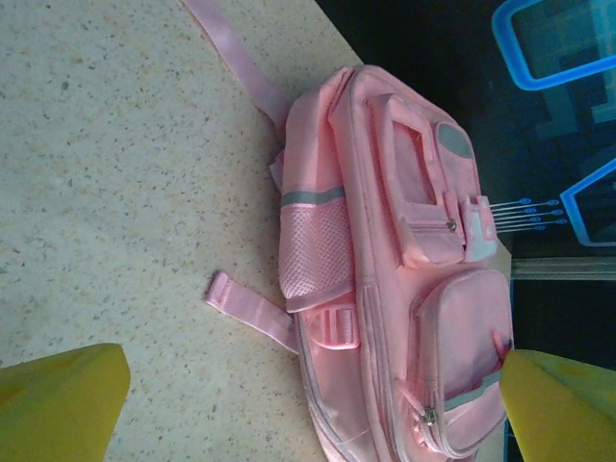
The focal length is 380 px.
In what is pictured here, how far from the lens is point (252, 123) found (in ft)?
1.056

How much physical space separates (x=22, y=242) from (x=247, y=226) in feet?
0.499

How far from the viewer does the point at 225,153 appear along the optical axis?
0.298 m

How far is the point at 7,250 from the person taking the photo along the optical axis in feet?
0.629

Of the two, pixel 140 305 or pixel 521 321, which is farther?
pixel 521 321

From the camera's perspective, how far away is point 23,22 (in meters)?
0.205

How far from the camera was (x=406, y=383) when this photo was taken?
0.286m

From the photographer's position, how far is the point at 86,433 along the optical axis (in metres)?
0.079

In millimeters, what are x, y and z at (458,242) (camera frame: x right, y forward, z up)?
(143, 354, -11)

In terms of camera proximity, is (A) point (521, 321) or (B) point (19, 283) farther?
(A) point (521, 321)

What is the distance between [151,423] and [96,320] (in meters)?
0.077

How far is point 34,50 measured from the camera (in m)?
0.207

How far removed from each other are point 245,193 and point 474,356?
0.263 metres

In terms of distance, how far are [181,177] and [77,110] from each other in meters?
0.074

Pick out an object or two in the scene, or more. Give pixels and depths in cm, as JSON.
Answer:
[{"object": "bag", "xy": [385, 269], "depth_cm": 28.8}]

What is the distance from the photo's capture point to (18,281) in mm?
194

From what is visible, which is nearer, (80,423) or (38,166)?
(80,423)

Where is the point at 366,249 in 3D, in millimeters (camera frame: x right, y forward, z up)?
(44, 284, -15)
